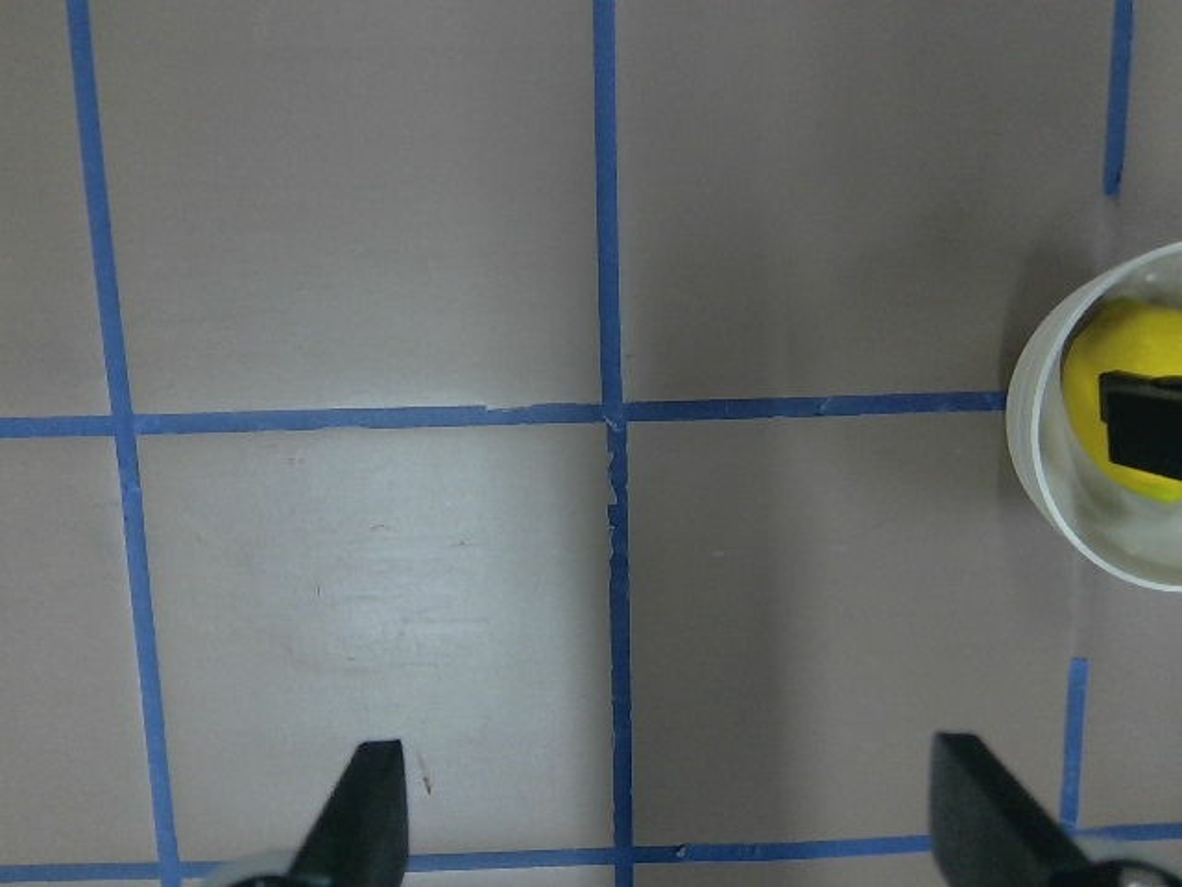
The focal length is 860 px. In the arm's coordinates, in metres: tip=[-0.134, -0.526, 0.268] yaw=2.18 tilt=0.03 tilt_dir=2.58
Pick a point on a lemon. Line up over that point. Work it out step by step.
Lemon: pixel (1134, 337)
Spot straight below the gripper: (607, 508)
Error right in the picture ~ 0.232 m
Error up in the picture ~ 0.079 m
Picture right, in the arm's axes = (cos(yaw), sin(yaw)) = (cos(2.18), sin(2.18)) = (-0.572, 0.820)
Picture up, in the arm's axes = (-sin(yaw), cos(yaw)) = (-0.820, -0.572)
Move = error right * picture right + error up * picture up = 0.232 * (-0.572, 0.820) + 0.079 * (-0.820, -0.572) = (-0.197, 0.145) m
Goal = tip + move = (-0.134, -0.526) + (-0.197, 0.145) = (-0.331, -0.381) m
Length of the move = sqrt((-0.197)**2 + 0.145**2) = 0.245 m
Lined up before moving (within 0.02 m)? 0.245 >= 0.02, so no
